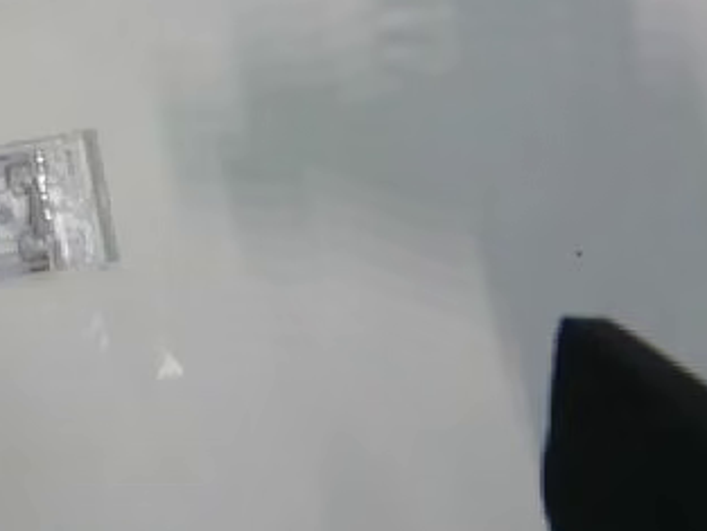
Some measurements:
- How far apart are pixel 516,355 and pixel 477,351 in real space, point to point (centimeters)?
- 1 centimeter
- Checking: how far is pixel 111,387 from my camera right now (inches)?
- About 12 inches.
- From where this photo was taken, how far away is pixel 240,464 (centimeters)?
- 32 centimeters or so.
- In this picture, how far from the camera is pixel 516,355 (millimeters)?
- About 324 millimeters.
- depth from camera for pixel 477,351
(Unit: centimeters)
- Its depth is about 32 centimeters.
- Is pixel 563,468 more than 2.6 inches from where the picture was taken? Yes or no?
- Yes.
